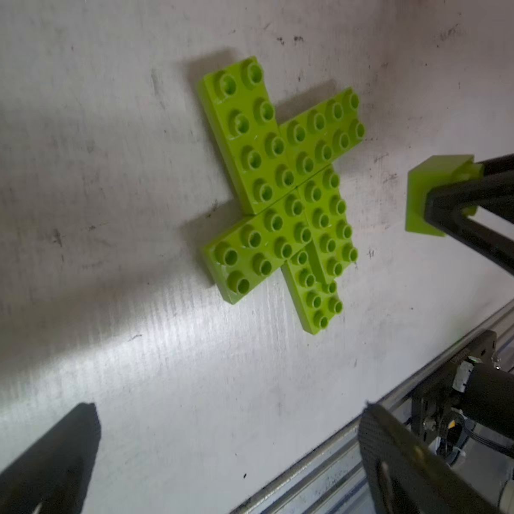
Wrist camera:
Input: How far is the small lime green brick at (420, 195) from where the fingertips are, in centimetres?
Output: 14.2 centimetres
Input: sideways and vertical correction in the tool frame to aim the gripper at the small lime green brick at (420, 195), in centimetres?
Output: 10.2 centimetres to the right, then 4.7 centimetres up
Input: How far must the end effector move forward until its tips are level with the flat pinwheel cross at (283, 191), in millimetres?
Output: 90 millimetres
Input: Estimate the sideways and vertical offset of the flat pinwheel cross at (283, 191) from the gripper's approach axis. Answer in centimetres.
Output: 2.9 centimetres to the right, then 4.8 centimetres up
